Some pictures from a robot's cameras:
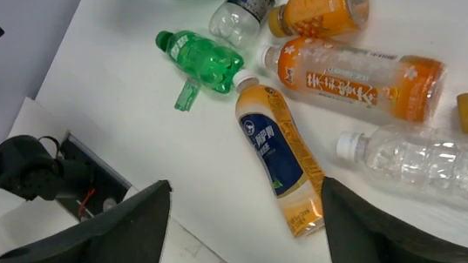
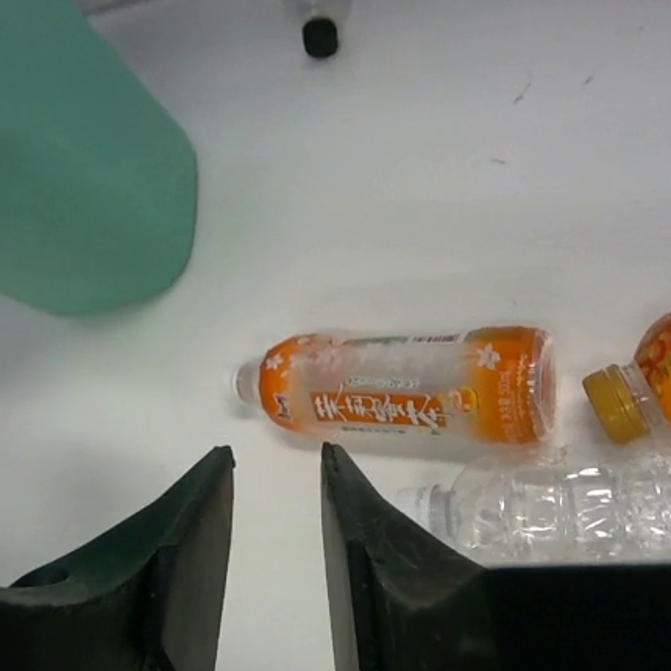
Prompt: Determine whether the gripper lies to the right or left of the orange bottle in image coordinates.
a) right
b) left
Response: b

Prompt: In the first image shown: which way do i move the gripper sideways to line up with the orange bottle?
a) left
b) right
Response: b

